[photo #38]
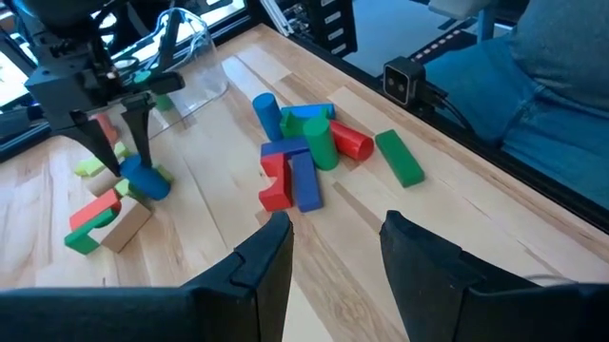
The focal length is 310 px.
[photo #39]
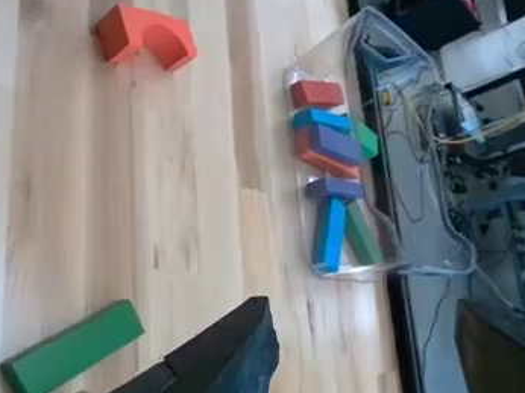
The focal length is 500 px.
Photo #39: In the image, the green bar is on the left.
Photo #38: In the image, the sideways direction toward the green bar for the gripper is right.
